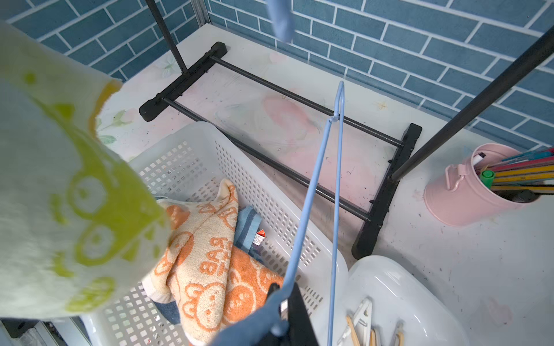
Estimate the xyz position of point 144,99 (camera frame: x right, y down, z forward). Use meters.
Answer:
(-0.372, -0.206, 0.534)

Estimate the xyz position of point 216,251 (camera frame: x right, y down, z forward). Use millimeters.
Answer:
(-91, 97, 279)

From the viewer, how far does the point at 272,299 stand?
0.081 metres

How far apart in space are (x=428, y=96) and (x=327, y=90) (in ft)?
0.807

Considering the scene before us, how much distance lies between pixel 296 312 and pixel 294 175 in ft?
1.109

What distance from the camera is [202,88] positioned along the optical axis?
0.546 m

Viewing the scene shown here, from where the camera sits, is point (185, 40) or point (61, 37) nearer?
point (61, 37)

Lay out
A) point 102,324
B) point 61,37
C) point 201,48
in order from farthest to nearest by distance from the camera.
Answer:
1. point 201,48
2. point 61,37
3. point 102,324

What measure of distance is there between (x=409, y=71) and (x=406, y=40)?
0.222ft

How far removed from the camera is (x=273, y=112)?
1.639 feet

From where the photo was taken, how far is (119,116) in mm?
510

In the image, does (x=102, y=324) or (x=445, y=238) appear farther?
(x=445, y=238)

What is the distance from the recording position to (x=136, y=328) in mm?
255

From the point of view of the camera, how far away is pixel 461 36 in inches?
14.98

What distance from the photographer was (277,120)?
0.486 metres

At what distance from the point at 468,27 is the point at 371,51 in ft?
0.593

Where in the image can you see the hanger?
(310,195)

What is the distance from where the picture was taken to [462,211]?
0.314 m
